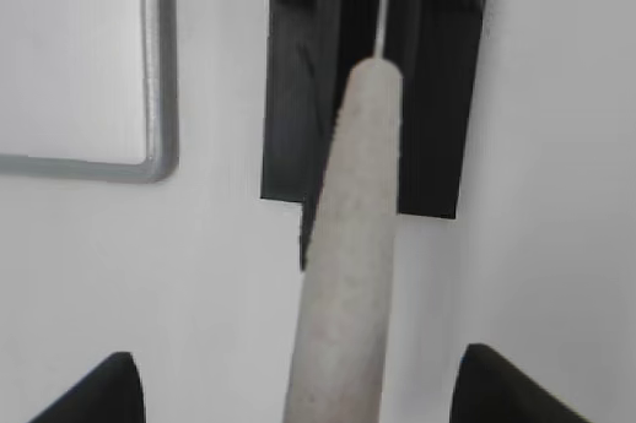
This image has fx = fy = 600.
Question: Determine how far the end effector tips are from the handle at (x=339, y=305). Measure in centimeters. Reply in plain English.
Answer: The separation between the fingertips and the handle at (x=339, y=305) measures 2.7 cm.

